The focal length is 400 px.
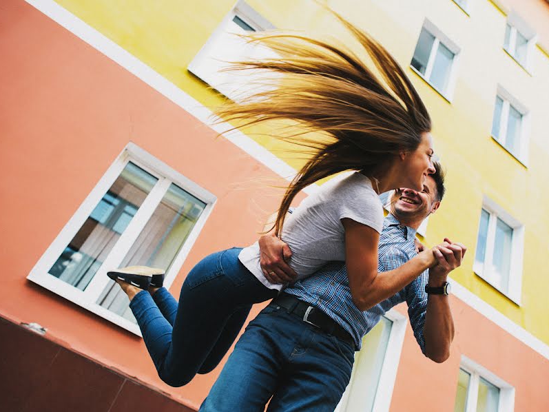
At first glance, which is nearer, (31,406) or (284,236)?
(284,236)

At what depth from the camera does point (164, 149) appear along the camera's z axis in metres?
4.16

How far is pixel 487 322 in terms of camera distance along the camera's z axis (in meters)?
5.58

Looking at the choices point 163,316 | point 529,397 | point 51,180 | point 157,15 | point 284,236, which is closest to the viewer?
point 284,236

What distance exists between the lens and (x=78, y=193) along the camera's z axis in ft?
12.0

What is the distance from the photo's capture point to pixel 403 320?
4933 mm

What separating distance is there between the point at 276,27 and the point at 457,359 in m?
4.99

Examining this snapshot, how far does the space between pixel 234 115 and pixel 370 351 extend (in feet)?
12.8

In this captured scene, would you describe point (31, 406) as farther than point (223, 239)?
No

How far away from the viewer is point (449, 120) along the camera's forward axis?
264 inches

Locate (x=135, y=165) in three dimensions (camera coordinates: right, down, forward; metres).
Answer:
(-1.45, -0.42, 4.18)

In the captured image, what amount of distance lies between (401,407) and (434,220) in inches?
106

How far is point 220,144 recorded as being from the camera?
4.51 m

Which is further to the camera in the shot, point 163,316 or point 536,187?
point 536,187

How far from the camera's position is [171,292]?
3784 millimetres

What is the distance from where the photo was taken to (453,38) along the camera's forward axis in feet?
25.0

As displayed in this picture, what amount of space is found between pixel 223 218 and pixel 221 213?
57 millimetres

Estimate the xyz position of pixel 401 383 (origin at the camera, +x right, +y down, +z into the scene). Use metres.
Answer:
(1.46, 2.03, 4.52)

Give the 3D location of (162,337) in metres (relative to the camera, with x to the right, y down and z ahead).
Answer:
(-0.58, 0.68, 2.07)

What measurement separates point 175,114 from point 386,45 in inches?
149

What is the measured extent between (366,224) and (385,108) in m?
0.52

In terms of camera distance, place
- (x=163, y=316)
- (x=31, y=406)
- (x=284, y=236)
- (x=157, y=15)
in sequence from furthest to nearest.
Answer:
(x=157, y=15) > (x=31, y=406) > (x=163, y=316) > (x=284, y=236)

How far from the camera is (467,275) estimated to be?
228 inches
